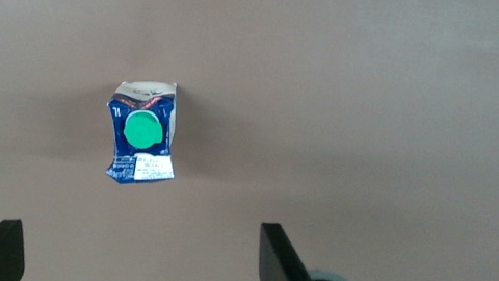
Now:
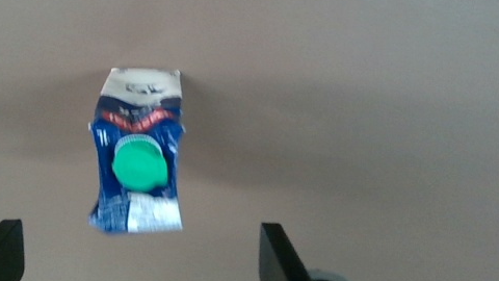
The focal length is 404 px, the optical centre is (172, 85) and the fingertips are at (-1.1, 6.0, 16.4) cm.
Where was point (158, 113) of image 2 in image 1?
[156, 98]
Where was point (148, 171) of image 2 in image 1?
[149, 134]
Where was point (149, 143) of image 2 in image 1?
[149, 114]
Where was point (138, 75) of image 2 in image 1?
[143, 84]
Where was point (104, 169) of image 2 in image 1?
[118, 134]
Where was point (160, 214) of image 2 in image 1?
[158, 168]
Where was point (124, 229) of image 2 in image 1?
[131, 178]
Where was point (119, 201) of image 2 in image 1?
[128, 158]
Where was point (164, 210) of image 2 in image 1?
[161, 165]
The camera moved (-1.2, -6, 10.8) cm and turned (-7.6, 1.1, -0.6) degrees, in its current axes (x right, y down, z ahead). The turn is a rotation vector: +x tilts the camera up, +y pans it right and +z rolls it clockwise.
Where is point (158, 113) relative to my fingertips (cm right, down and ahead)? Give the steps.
In image 1: (156, 98)
Lens distortion: small
Without the rotation = (156, 98) rotated by (7.6, -1.1, 0.6) degrees = (148, 44)
Parallax in y = 44 - 113 = -69 px
Pixels from centre = 44 - 85 = -41 px
Depth = (focal length * move down - pixels from centre * move ahead) / parallax = (404 * (-6) - (-41) * 10.8) / (-69) = (-2424 - (-442.8)) / (-69) = -1981.2 / (-69) = 28.7 cm
Right of the camera = (x - centre x) * depth / focal length = (158 - 172) * 28.7 / 404 = -1.0 cm
Down from the camera = (y - centre y) * depth / focal length = (113 - 85) * 28.7 / 404 = 2.0 cm
From the fingertips = (right, down, depth) - fingertips = (-1.0, 2.0, 28.7) - (-1.1, 6.0, 16.4) = (0.1, -4.0, 12.3) cm
Would closing now pinch that exact spot? no
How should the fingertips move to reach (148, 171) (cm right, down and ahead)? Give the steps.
In image 1: (149, 134)
Lens distortion: small
Without the rotation = (149, 134) rotated by (7.6, -1.1, 0.6) degrees = (141, 80)
Parallax in y = 80 - 171 = -91 px
Pixels from centre = 80 - 85 = -5 px
Depth = (focal length * move down - pixels from centre * move ahead) / parallax = (404 * (-6) - (-5) * 10.8) / (-91) = (-2424 - (-54)) / (-91) = -2370 / (-91) = 26.0 cm
Right of the camera = (x - centre x) * depth / focal length = (148 - 172) * 26.0 / 404 = -1.5 cm
Down from the camera = (y - centre y) * depth / focal length = (171 - 85) * 26.0 / 404 = 5.5 cm
From the fingertips = (right, down, depth) - fingertips = (-1.5, 5.5, 26.0) - (-1.1, 6.0, 16.4) = (-0.4, -0.5, 9.6) cm
Would closing now pinch that exact spot? no
